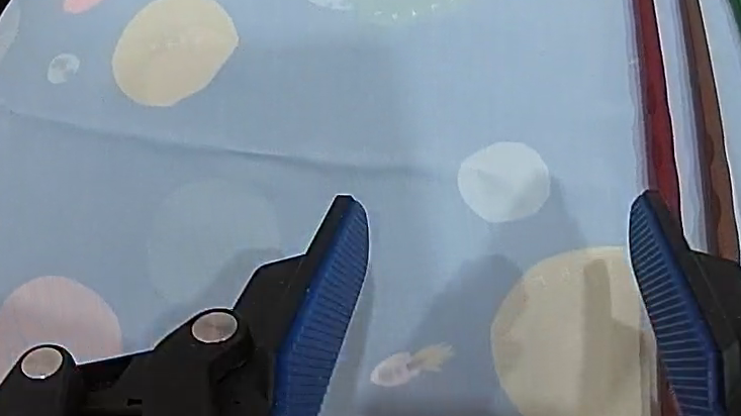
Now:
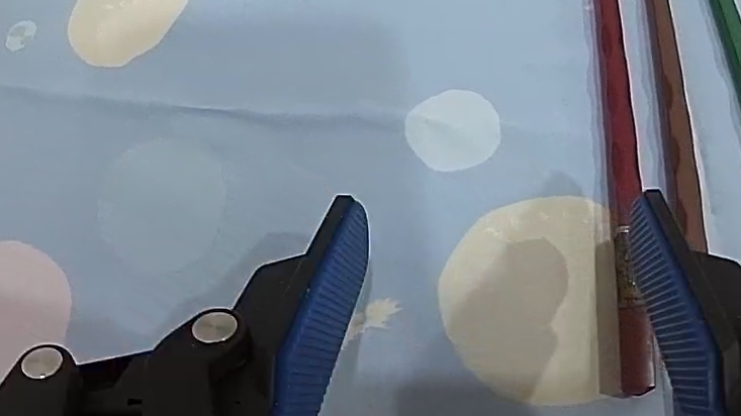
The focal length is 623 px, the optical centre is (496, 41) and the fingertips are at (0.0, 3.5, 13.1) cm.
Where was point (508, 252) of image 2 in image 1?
[556, 300]
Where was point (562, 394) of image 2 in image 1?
out of view
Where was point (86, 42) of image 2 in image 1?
[132, 80]
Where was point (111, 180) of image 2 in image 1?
[159, 219]
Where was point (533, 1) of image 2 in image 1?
[579, 55]
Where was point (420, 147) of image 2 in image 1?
[471, 198]
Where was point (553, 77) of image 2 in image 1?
[599, 132]
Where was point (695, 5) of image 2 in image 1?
[734, 61]
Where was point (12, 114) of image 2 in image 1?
[55, 148]
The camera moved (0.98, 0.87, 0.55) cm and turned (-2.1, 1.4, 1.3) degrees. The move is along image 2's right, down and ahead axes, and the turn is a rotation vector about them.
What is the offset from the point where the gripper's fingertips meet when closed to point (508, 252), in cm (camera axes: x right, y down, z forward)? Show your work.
In image 1: (556, 300)
Lens distortion: too large to triangulate
Estimated depth ≈ 14.1 cm
Right of the camera ≈ 0.3 cm
Down from the camera ≈ 5.0 cm
Offset = (right, down, depth) - fingertips = (0.3, 5.0, 14.1) - (0.0, 3.5, 13.1) = (0.3, 1.5, 1.0) cm
Would closing now pinch that exact spot? maybe
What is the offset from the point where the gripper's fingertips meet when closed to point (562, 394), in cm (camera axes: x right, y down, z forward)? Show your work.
In image 1: out of view, so can't triangulate
Estimated depth ≈ 12.1 cm
Right of the camera ≈ 1.5 cm
Down from the camera ≈ 7.8 cm
Offset = (right, down, depth) - fingertips = (1.5, 7.8, 12.1) - (0.0, 3.5, 13.1) = (1.5, 4.3, -1.0) cm
Would closing now pinch that exact spot? no
